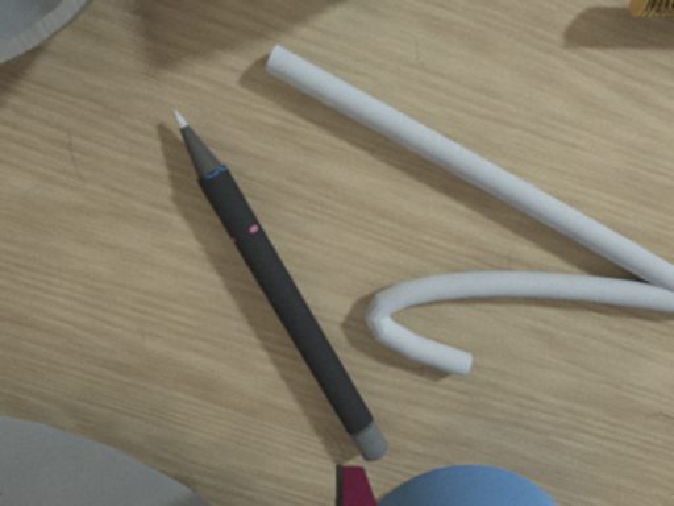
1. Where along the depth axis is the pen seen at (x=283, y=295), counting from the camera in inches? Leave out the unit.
5.6
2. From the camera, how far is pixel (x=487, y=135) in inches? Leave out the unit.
5.5
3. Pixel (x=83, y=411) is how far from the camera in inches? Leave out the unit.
6.3
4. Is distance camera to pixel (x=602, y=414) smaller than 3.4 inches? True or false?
false
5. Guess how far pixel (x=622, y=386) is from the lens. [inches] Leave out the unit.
6.1
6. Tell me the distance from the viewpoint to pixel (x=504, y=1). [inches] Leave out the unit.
5.2
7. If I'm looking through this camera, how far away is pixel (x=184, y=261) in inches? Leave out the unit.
5.8
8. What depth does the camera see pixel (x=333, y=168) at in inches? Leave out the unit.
5.6
